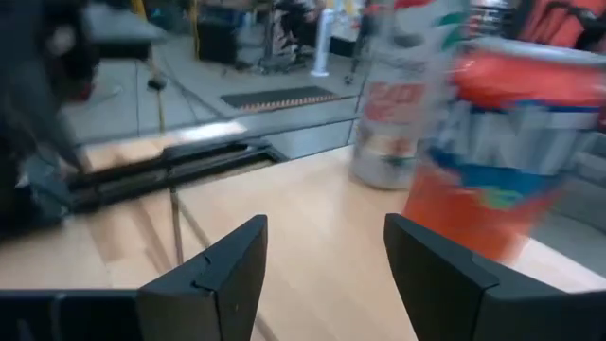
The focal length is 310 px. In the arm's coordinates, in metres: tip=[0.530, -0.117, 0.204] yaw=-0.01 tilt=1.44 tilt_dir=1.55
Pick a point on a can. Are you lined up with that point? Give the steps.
Can: pixel (504, 142)
Going straight down, the gripper lands at: (309, 336)
Offset right in the image ~ 0.094 m
Offset up in the image ~ 0.061 m
Image right, in the arm's axes = (cos(yaw), sin(yaw)) = (cos(-0.01), sin(-0.01)) = (1.000, -0.010)
Image up, in the arm's axes = (-sin(yaw), cos(yaw)) = (0.010, 1.000)
Move = offset right * image right + offset up * image up = 0.094 * (1.000, -0.010) + 0.061 * (0.010, 1.000) = (0.095, 0.060) m
Target = tip + move = (0.530, -0.117) + (0.095, 0.060) = (0.625, -0.057) m
Length of the move = sqrt(0.095**2 + 0.060**2) = 0.112 m
Lined up (within 0.02 m)? 0.112 >= 0.02, so no
